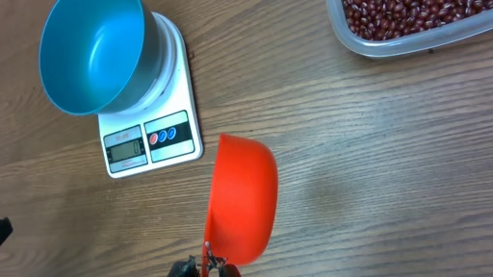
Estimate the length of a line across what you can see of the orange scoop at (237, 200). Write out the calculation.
Real span ≈ 2.7 cm
Edge pixels: (210, 196), (275, 206)
Span in the image = √((275 − 210)² + (206 − 196)²) = 66 px
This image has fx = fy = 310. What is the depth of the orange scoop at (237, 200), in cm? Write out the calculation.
Distance = focal length × real span ÷ span in the image = 310 × 2.7 ÷ 66 = 12.7 cm
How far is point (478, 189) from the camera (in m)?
0.281
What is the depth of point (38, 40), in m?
0.560
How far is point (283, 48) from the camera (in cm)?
36.6
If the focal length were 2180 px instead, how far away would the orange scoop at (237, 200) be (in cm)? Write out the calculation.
Distance = focal length × real span ÷ span in the image = 2180 × 2.7 ÷ 66 = 89.2 cm
